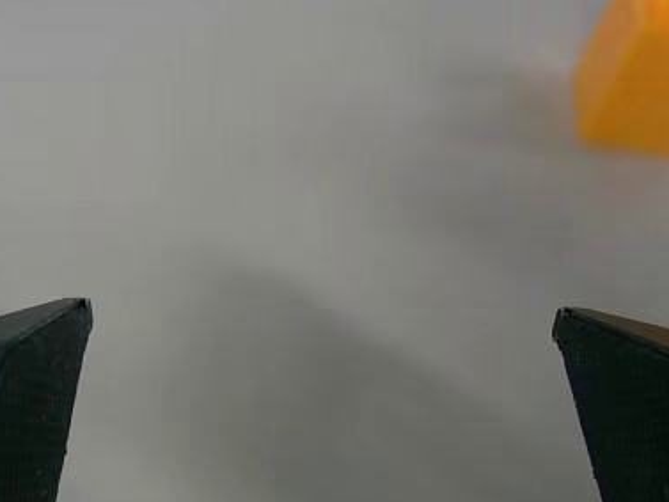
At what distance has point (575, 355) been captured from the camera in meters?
0.099

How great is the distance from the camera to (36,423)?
0.076 metres

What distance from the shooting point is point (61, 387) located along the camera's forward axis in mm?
86

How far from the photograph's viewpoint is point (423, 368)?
0.446ft

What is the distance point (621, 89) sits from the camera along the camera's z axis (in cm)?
17.7

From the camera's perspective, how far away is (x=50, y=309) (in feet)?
0.304

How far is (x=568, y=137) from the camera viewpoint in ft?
0.593

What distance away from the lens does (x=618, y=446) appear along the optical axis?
0.275 ft

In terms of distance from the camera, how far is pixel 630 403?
0.263ft
